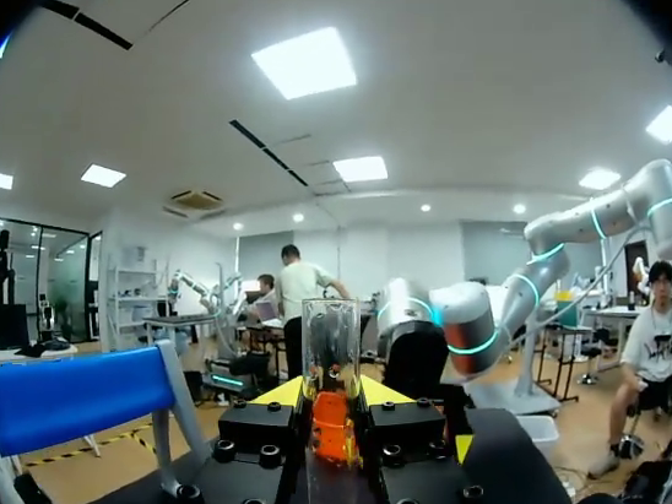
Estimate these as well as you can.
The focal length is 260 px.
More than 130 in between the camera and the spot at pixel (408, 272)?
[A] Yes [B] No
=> [A] Yes
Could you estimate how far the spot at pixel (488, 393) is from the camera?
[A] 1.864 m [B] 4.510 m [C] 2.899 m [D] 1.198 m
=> [A] 1.864 m
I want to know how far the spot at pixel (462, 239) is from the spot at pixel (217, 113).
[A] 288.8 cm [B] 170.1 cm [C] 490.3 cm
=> [C] 490.3 cm
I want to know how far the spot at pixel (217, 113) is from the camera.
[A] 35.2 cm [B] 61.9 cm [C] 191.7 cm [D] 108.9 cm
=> [C] 191.7 cm
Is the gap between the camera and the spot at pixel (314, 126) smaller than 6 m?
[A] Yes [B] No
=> [A] Yes
